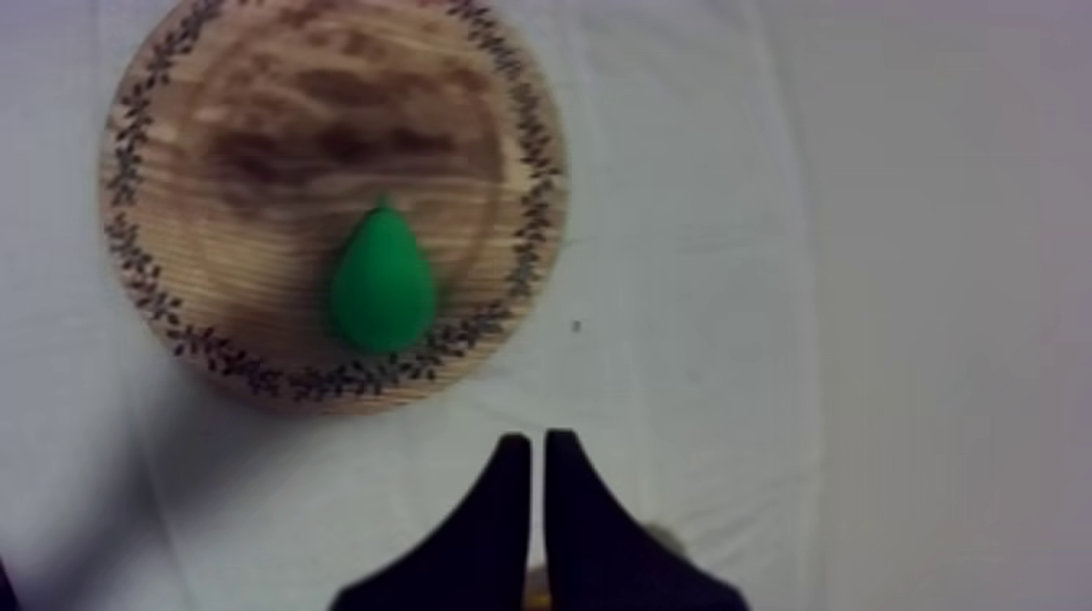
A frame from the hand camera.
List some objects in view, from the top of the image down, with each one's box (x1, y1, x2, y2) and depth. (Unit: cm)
round wooden plate: [101, 0, 567, 413], 33.6 cm
white cloth: [0, 0, 821, 611], 46.7 cm
green pear-shaped object: [330, 195, 437, 353], 32.5 cm

